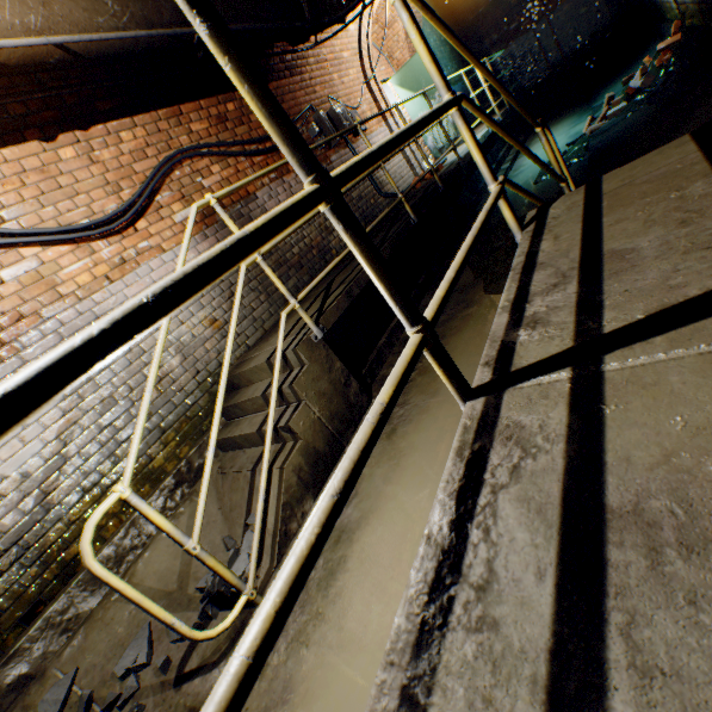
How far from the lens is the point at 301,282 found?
513cm

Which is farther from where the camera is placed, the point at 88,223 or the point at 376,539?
the point at 88,223

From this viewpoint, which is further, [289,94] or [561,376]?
[289,94]

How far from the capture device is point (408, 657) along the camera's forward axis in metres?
0.68

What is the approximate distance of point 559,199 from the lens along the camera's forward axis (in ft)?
6.56

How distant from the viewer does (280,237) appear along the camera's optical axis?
3160mm

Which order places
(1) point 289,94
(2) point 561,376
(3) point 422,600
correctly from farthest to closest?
(1) point 289,94 > (2) point 561,376 > (3) point 422,600

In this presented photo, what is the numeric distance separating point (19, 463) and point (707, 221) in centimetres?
403

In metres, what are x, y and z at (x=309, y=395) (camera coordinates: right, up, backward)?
(-0.36, -0.30, -3.00)

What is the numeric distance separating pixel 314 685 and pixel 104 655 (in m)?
1.63

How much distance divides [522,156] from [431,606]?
10071 mm

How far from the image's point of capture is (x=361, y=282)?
3.81 meters

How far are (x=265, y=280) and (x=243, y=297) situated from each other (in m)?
0.41

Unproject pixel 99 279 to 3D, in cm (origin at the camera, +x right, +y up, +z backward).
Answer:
(-227, 68, -343)

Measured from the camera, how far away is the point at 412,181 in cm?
801

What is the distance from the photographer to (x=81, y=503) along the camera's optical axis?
301 cm

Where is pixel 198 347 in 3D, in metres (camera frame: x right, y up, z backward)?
(-1.60, 0.09, -3.93)

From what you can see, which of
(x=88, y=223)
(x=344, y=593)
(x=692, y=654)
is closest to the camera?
(x=692, y=654)

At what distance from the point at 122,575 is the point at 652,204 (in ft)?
13.0

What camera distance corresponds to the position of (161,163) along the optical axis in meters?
3.97

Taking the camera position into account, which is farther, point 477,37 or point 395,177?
point 477,37

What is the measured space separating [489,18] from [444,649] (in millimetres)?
17003

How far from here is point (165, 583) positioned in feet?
9.31
